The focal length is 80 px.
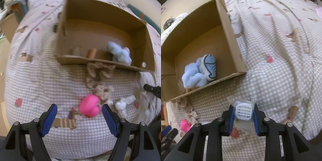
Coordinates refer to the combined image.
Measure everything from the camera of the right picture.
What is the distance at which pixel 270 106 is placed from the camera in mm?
122

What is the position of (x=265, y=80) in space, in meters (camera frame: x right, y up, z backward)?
(0.044, 0.000, -0.133)

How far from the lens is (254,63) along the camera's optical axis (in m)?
0.17

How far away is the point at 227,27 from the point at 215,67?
10.5 centimetres

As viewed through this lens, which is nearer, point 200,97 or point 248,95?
point 248,95

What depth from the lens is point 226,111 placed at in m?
0.09

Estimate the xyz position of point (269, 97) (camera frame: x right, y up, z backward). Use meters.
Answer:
(0.050, -0.030, -0.124)

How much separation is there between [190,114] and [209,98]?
80 mm

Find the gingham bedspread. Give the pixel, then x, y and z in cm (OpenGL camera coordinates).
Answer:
(287, 74), at (8.7, 1.3, -12.5)

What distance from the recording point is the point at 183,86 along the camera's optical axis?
0.700 feet

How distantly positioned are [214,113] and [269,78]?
0.464ft

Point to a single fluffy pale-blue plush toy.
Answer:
[199,73]

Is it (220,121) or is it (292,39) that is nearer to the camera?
(220,121)

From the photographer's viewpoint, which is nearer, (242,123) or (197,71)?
(242,123)

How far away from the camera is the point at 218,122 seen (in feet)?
0.23

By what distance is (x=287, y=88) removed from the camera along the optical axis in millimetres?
118

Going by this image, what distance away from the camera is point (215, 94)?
0.529 feet

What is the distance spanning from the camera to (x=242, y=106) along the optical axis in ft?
0.32

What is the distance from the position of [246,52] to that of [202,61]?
0.11 m

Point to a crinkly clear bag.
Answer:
(243, 110)
